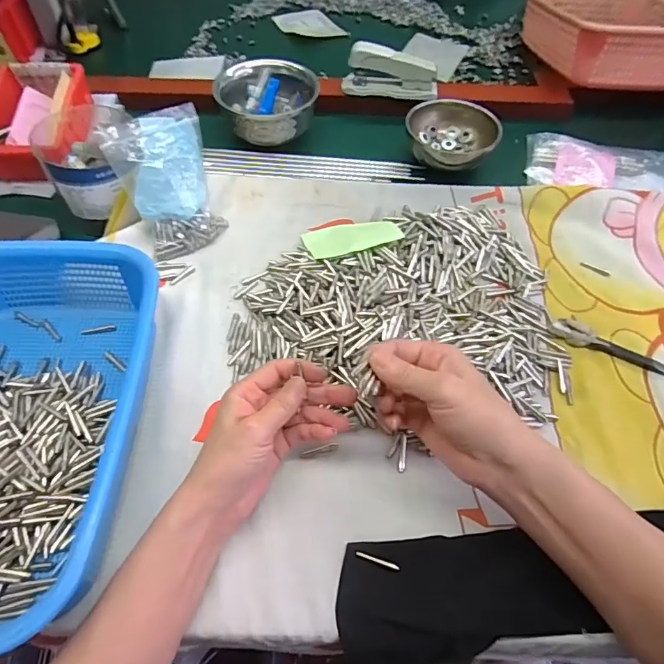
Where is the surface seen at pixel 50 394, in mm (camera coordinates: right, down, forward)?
(-228, 51, 361)

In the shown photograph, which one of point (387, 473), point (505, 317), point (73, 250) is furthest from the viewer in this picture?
point (505, 317)

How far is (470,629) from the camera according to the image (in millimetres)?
287

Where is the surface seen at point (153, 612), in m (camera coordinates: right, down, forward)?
(-0.103, 0.161, 0.257)

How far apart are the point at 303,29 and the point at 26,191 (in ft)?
1.703

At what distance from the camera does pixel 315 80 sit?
0.542 m

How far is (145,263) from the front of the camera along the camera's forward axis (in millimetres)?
363

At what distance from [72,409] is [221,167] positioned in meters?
0.318

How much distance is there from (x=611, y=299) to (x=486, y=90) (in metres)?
0.379

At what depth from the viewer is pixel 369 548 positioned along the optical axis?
311 millimetres

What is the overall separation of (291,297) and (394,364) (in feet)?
0.546

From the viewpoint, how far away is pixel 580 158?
1.800 ft

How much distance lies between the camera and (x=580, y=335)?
406 mm

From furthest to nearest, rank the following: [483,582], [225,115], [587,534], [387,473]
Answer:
[225,115]
[387,473]
[483,582]
[587,534]

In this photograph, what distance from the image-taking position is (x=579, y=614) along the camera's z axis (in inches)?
11.40

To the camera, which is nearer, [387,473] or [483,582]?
[483,582]

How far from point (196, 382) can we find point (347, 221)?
242 millimetres

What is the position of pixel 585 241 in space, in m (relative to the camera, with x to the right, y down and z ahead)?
(0.270, -0.097, 0.489)

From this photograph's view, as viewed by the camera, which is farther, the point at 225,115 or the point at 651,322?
the point at 225,115

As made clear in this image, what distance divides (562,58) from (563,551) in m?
0.603

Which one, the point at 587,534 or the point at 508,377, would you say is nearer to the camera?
the point at 587,534

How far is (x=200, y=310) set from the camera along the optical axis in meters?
0.429

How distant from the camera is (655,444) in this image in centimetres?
36.1
